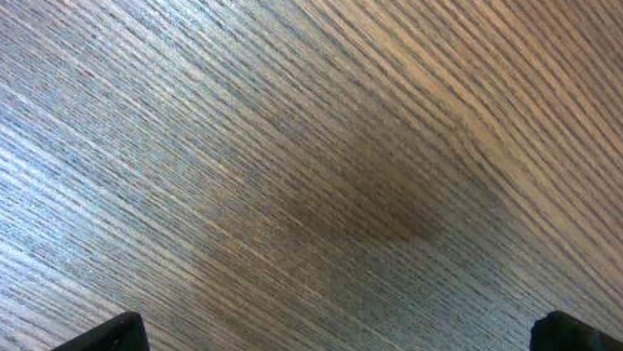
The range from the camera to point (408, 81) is 0.110 m.
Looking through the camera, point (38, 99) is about 0.109 m away.
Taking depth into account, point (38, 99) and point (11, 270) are 0.047 m apart.
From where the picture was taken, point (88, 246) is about 0.116 m away.
